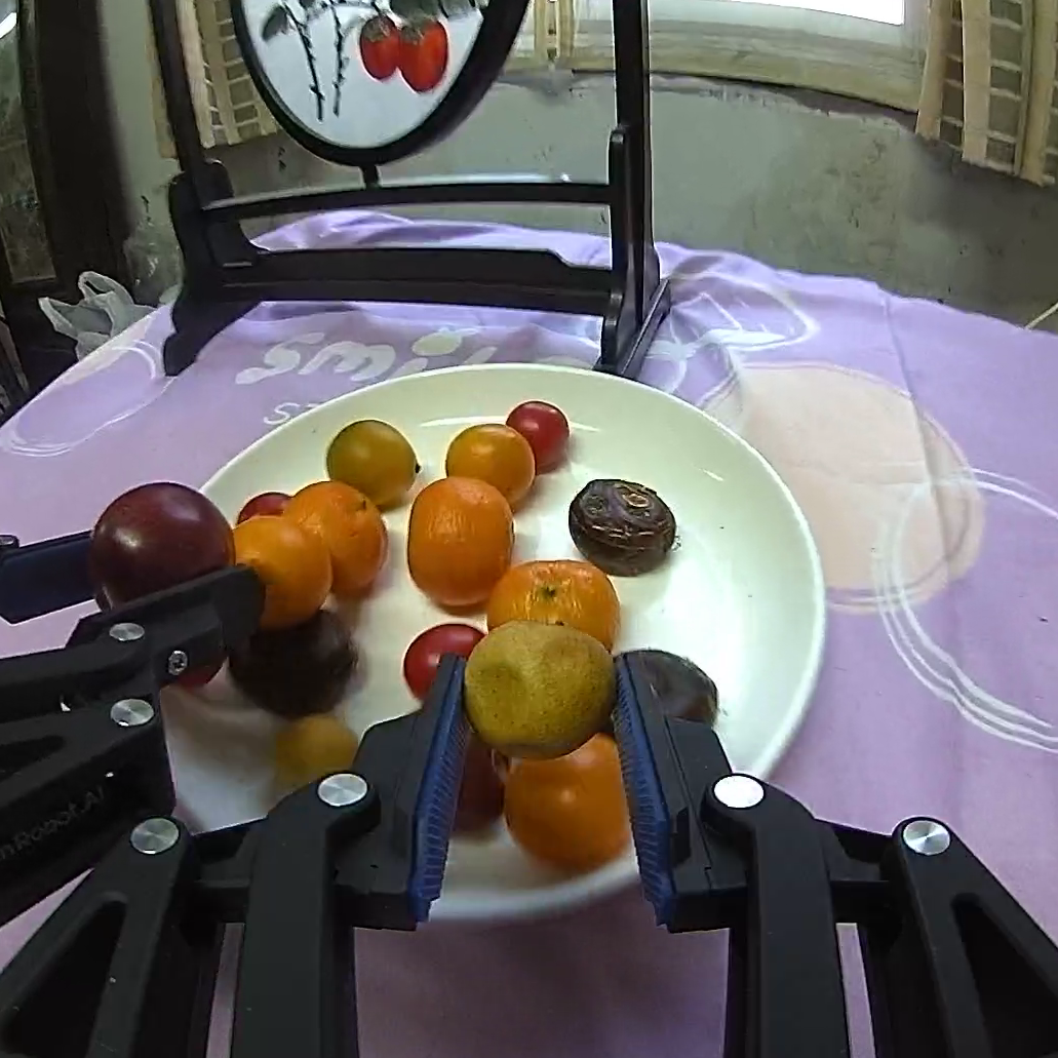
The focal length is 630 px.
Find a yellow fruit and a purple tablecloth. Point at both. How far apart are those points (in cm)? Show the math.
Yellow fruit: at (540, 687), depth ≈ 10.5 cm
Purple tablecloth: at (1002, 533), depth ≈ 23.5 cm
Difference in the image plane ≈ 21.3 cm
Depth difference = 23.5 - 10.5 = 13.0 cm
Total distance = √(difference in the image plane² + depth difference²) = √(21.3² + 13.0²) = 25.0 cm
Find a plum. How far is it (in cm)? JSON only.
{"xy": [162, 538], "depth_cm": 12.5}
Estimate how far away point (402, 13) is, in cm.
25.7
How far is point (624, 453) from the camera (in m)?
0.29
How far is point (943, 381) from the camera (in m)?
0.32
